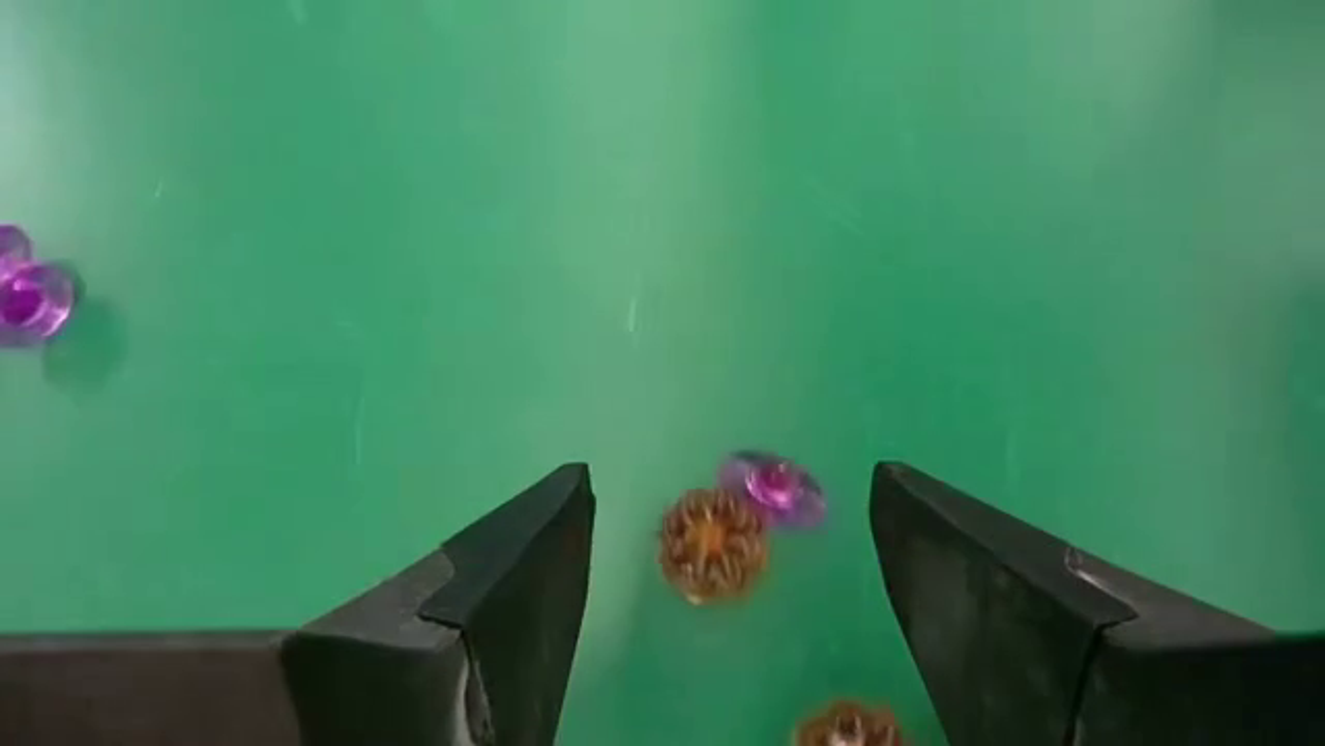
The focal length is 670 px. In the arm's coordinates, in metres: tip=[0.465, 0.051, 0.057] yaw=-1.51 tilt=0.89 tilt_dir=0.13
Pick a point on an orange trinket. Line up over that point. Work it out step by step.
Orange trinket: pixel (713, 543)
Where the gripper would land: (733, 555)
Offset right in the picture: about -0.004 m
Offset up in the picture: about 0.003 m
Picture right, in the arm's axes = (cos(yaw), sin(yaw)) = (cos(-1.51), sin(-1.51)) = (0.061, -0.998)
Picture up, in the arm's axes = (-sin(yaw), cos(yaw)) = (0.998, 0.061)
Move = offset right * picture right + offset up * picture up = -0.004 * (0.061, -0.998) + 0.003 * (0.998, 0.061) = (0.003, 0.004) m
New position = tip + move = (0.465, 0.051) + (0.003, 0.004) = (0.468, 0.055) m
Length of the move = sqrt(0.003^2 + 0.004^2) = 0.005 m
Already lined up (within 0.02 m)? 0.005 < 0.02, so yes
